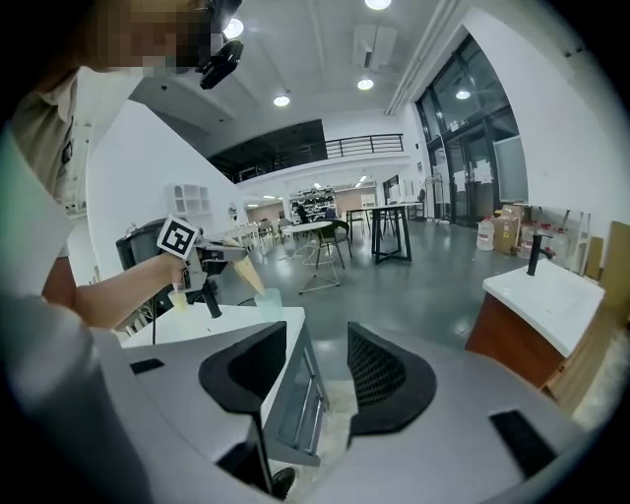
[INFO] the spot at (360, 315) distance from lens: 1.08m
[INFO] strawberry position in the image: not visible
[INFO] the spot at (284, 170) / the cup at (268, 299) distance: 6.34m
